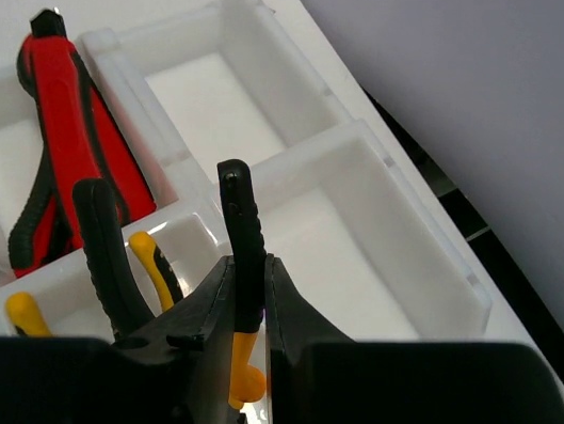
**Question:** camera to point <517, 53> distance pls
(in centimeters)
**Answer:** It's roughly 28.3 centimeters from the lens.

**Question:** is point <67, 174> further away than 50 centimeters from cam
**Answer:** Nope.

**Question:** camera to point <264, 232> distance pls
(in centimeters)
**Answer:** 31.9 centimeters or so.

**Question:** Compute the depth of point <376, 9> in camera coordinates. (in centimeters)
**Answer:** It's roughly 37.3 centimeters from the lens.

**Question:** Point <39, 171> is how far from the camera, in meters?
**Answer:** 0.267 meters, roughly.

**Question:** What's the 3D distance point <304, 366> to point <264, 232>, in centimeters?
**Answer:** The distance is about 28.1 centimeters.

